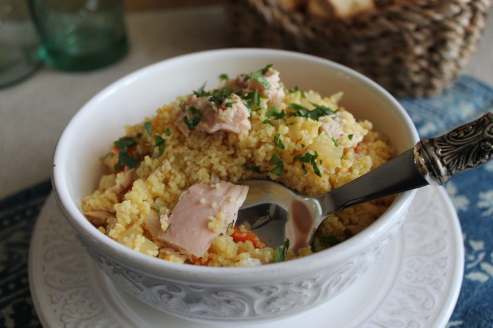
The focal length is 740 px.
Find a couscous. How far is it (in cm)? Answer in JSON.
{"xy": [225, 152], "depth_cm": 32.9}
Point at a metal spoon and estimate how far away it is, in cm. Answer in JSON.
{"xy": [379, 182], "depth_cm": 29.9}
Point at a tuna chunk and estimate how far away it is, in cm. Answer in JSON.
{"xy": [203, 216], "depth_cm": 30.8}
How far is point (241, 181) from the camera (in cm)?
33.2
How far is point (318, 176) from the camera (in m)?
0.316
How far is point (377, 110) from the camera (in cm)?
36.1
